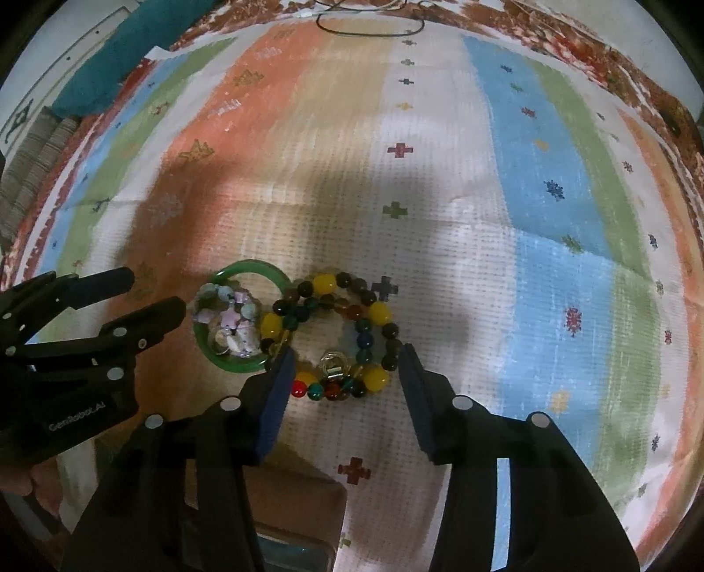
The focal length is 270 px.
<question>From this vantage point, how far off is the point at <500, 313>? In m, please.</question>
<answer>Looks like 0.150 meters.</answer>
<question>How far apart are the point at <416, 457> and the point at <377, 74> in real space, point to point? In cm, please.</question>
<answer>roughly 34.1 centimeters</answer>
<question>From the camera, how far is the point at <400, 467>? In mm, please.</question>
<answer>I'd say 131 millimeters.</answer>
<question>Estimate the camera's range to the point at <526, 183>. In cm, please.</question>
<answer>The point at <526, 183> sits about 17.7 centimeters away.</answer>
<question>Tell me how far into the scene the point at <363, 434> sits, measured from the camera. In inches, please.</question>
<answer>Approximately 5.5 inches.</answer>
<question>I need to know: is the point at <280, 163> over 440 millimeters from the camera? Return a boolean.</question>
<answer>False</answer>
